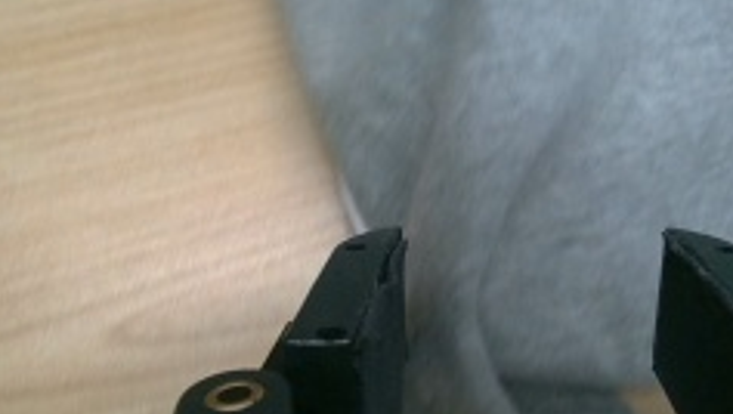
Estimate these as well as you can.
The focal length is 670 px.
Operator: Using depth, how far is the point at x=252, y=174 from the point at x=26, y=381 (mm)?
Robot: The direct distance between the point at x=252, y=174 and the point at x=26, y=381 works out to 61 mm.
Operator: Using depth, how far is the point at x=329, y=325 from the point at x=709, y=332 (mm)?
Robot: The direct distance between the point at x=329, y=325 and the point at x=709, y=332 works out to 47 mm.
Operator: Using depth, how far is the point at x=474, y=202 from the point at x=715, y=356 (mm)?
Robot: The direct distance between the point at x=474, y=202 and the point at x=715, y=356 works out to 53 mm.
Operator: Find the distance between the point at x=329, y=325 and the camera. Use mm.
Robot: Seen from the camera, the point at x=329, y=325 lies at a depth of 76 mm.
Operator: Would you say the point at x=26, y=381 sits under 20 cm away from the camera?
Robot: Yes.
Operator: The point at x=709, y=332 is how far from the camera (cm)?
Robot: The depth of the point at x=709, y=332 is 7.9 cm.
